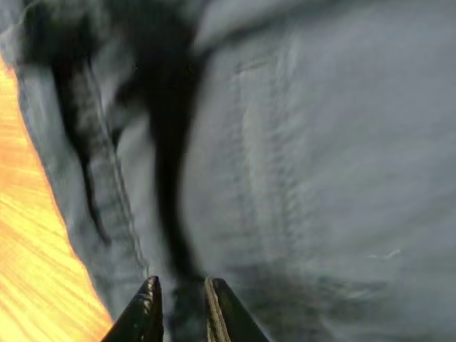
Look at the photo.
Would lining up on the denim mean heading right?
Yes
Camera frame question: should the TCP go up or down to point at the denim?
Up
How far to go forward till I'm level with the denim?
24 mm
